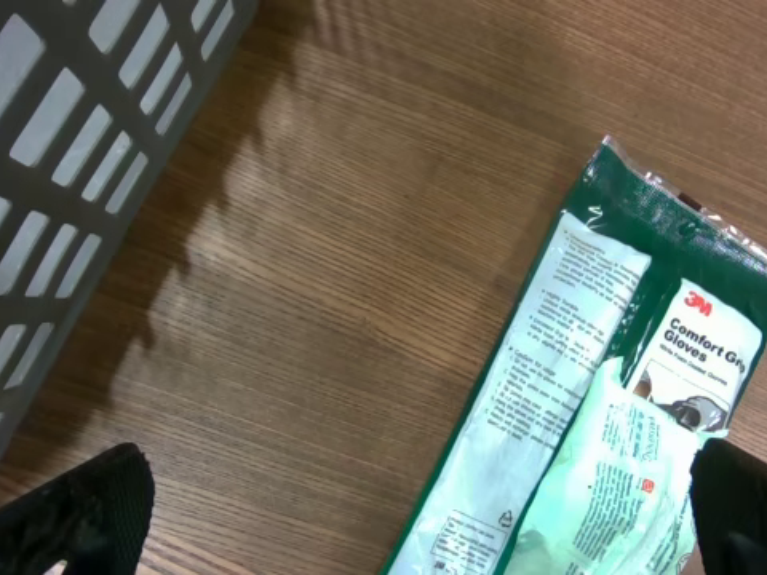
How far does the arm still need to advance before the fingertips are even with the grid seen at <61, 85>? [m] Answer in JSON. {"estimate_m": 0.073}
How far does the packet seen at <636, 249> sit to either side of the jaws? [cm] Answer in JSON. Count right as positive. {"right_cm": 11.2}
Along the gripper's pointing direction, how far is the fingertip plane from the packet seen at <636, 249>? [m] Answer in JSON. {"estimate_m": 0.182}
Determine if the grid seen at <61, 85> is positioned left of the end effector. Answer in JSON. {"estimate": true}
